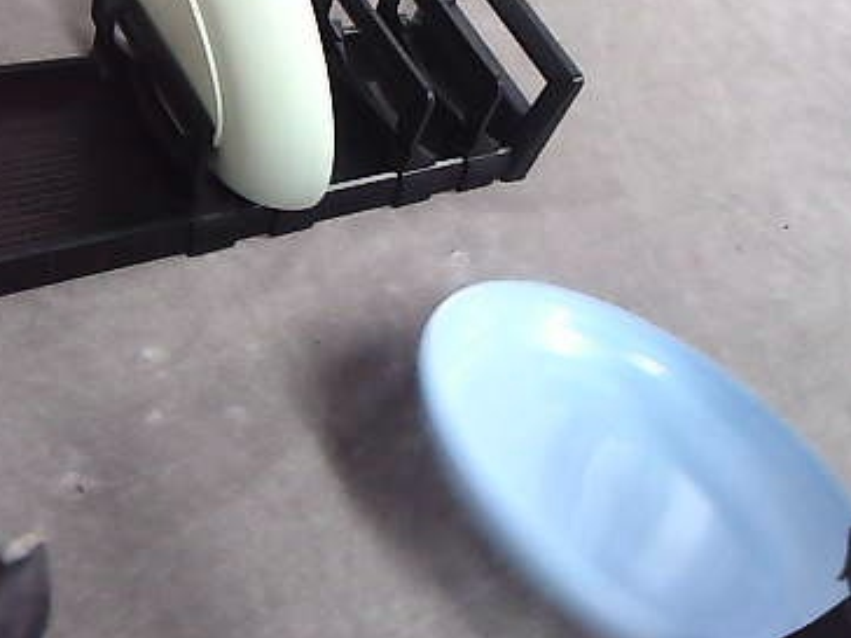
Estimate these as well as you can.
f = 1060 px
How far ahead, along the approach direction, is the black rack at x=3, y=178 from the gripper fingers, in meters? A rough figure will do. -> 0.36
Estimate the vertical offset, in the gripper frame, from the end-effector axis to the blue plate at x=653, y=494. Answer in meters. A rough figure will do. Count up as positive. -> -0.17
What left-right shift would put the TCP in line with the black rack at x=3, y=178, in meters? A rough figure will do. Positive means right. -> -0.20
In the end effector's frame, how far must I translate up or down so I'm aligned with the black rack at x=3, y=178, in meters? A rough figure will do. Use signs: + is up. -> -0.04
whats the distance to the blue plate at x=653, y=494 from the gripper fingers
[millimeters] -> 358
